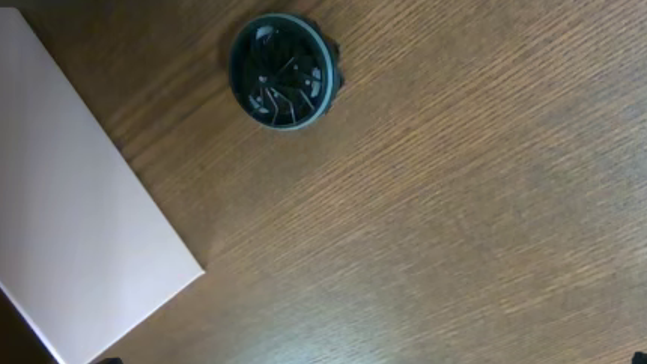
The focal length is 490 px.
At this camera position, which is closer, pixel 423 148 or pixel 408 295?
pixel 423 148

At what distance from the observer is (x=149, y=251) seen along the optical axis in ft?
0.963

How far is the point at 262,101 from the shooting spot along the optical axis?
0.240m

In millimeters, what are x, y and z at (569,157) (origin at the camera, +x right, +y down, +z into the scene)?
(114, -12, 217)

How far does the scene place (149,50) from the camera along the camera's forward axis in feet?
0.920

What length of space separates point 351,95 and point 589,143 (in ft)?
0.374

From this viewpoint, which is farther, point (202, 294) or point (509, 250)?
point (202, 294)

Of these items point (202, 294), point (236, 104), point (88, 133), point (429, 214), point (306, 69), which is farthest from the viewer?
point (202, 294)

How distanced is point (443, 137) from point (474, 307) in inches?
3.73

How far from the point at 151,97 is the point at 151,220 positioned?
2.90 inches

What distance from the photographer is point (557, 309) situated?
23.9cm

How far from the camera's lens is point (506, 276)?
244mm

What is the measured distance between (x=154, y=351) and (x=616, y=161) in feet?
1.048

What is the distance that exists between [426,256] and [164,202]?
0.163 metres

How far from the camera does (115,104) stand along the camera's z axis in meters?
0.300

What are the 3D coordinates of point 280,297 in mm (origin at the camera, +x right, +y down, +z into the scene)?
(-26, 71, 300)

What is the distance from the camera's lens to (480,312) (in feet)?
0.836

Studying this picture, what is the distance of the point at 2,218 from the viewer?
23.8 cm

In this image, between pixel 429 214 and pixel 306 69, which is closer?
pixel 306 69

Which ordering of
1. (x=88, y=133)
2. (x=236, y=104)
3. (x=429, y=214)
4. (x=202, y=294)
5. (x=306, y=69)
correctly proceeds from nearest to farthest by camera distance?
(x=306, y=69) → (x=429, y=214) → (x=236, y=104) → (x=88, y=133) → (x=202, y=294)

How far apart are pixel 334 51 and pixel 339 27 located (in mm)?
11

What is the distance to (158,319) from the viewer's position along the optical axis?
343mm

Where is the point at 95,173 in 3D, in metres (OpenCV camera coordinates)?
(-0.130, -0.004, 0.292)
